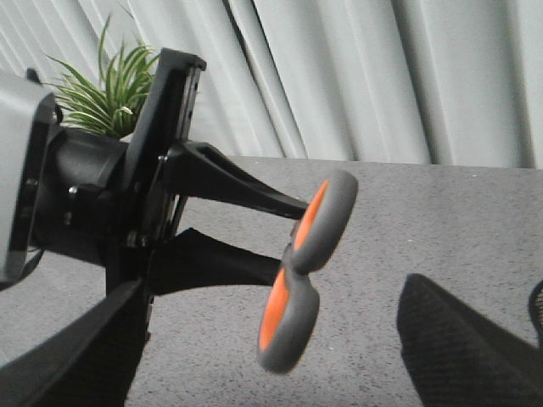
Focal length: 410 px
The distance from the camera to the point at (53,38) is 134.1 centimeters.
The estimated depth of the point at (69,233) from the camera is 20.8 centimeters.
Between the point at (295,382) and the point at (262,142), the lens is nearest to the point at (295,382).
Measured from the camera, the point at (530,64) sits behind the point at (135,294) by 43.7 centimeters.
